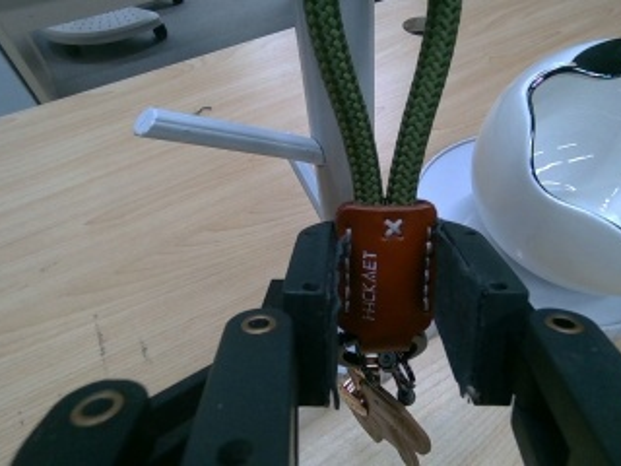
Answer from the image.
Of the two, the surface at x=12, y=61 and the keychain seen at x=383, y=272, the farther is the surface at x=12, y=61.
The surface at x=348, y=251 sits 9.3 cm from the camera.
The 3D distance between the keychain seen at x=383, y=272 and the surface at x=152, y=298 comes to 20.3 cm.
The surface at x=140, y=395 appears at a camera distance of 6.2 cm.
